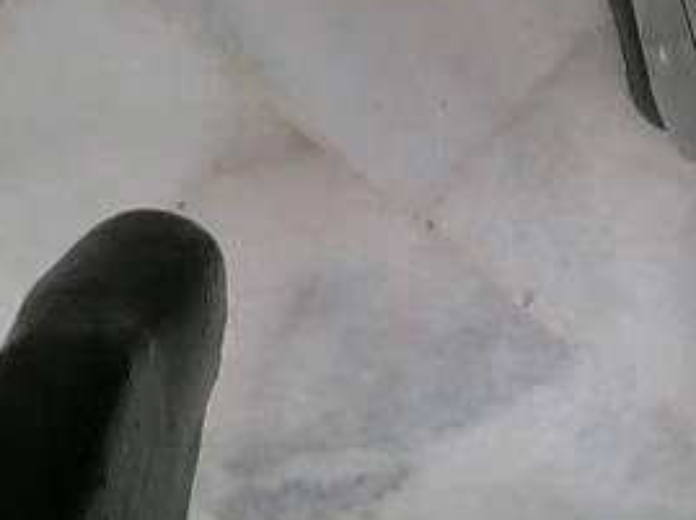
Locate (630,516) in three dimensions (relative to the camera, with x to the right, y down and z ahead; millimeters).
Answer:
(182, 164, 665)

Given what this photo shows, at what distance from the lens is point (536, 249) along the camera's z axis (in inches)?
24.10

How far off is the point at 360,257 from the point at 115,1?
0.203 metres

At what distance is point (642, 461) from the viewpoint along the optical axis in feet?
2.136

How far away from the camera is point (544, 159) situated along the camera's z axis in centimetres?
59.3

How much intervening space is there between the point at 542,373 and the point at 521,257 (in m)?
0.077

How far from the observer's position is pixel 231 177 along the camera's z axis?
615mm

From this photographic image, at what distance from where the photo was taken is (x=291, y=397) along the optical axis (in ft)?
2.168

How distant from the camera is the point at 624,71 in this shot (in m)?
0.569

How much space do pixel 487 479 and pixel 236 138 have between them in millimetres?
268

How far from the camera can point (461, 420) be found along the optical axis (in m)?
0.654

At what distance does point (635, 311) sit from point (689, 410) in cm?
7.5

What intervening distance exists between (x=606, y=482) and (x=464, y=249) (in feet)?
0.593

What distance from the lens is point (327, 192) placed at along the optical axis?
0.612m

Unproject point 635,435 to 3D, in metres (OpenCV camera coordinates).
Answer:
(0.180, 0.110, 0.646)

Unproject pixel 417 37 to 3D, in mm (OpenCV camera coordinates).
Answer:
(39, -124, 575)

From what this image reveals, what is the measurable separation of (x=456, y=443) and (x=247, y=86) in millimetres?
258

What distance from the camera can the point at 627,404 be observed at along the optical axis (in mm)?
639
